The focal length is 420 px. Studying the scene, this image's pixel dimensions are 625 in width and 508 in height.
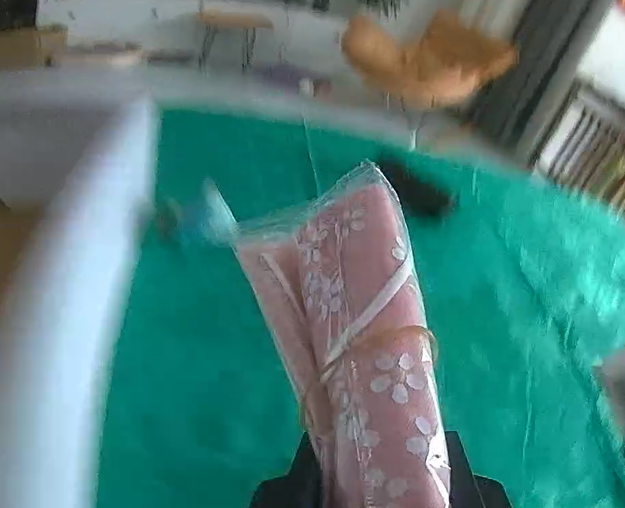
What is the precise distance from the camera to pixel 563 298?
0.42 m

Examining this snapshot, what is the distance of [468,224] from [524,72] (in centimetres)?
234.2

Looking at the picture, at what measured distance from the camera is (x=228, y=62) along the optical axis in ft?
8.18

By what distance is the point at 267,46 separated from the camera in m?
2.51

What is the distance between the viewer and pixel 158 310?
0.923ft

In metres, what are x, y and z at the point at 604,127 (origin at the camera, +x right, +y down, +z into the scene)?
(1.563, -0.796, 1.871)

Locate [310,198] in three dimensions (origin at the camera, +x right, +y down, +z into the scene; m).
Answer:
(-0.003, -0.058, 0.435)

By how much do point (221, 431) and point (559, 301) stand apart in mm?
383

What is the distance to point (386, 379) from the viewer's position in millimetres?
89

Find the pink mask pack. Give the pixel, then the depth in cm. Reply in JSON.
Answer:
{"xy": [372, 360], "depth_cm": 9.2}

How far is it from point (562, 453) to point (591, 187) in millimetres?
2280

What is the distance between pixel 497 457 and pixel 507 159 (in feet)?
8.23

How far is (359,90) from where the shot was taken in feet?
8.28

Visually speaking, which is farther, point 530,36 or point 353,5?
point 353,5

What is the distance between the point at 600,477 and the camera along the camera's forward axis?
0.791ft

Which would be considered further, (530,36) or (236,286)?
(530,36)

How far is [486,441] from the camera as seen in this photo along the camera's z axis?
25.3 centimetres

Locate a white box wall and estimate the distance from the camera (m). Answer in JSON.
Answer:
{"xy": [51, 305], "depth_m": 0.167}

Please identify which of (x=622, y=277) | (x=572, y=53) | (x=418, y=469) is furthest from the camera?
(x=572, y=53)
